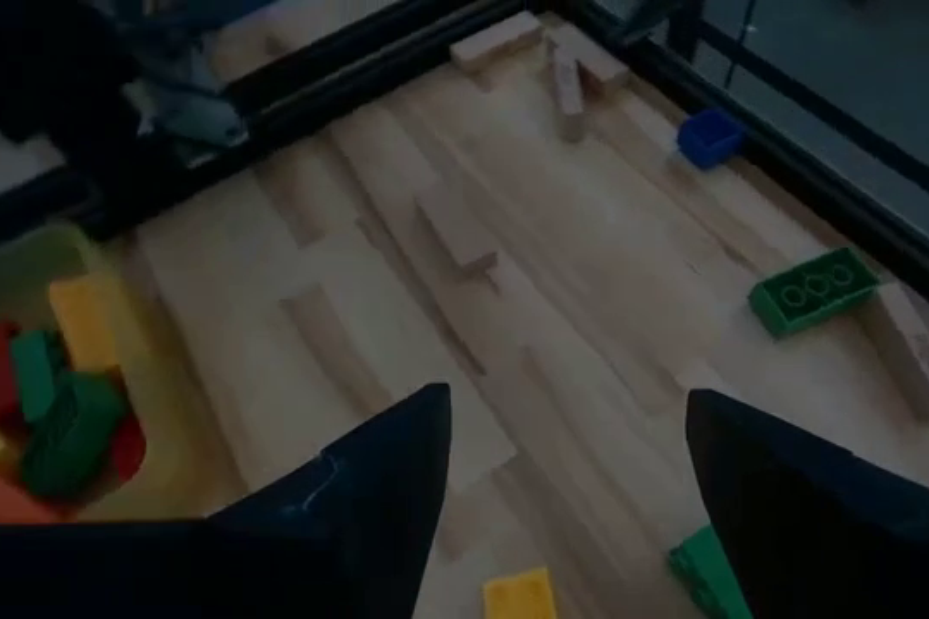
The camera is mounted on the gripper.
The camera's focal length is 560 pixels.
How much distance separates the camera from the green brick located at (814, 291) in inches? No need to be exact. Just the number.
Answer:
13
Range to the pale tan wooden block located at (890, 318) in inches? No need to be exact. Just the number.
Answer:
12
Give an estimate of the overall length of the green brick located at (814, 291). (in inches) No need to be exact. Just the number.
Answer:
3
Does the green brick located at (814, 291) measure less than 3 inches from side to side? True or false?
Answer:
True.
